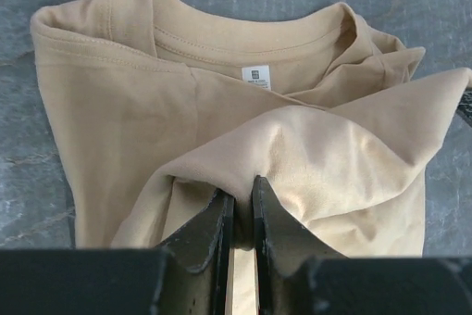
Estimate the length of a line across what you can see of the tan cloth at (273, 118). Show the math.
Physical size ≈ 22.2 cm
Edge pixels: (47, 111), (448, 124)
Apparent size = √((448 − 47)² + (124 − 111)²) = 401 px
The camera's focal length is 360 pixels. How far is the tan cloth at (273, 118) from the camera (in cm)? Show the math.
Distance = focal length × physical size ÷ apparent size = 360 × 22.2 ÷ 401 = 19.9 cm
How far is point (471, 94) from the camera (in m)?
0.242
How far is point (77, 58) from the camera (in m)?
0.184
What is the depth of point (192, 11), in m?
0.223
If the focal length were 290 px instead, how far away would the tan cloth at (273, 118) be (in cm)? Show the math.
Distance = focal length × physical size ÷ apparent size = 290 × 22.2 ÷ 401 = 16.1 cm
